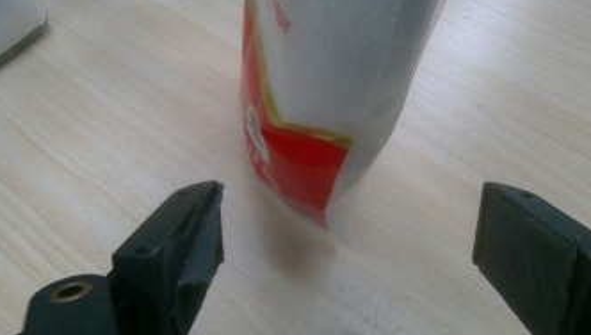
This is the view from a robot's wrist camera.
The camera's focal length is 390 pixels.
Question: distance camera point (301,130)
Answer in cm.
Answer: About 12.2 cm.

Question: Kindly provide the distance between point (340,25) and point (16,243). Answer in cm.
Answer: ~14.4 cm

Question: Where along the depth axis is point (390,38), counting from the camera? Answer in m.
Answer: The depth is 0.086 m.

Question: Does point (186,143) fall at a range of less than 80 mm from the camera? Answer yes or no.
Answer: no

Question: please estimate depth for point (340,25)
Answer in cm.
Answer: Somewhere near 9.0 cm.

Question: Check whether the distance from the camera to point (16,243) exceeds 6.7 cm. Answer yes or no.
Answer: yes

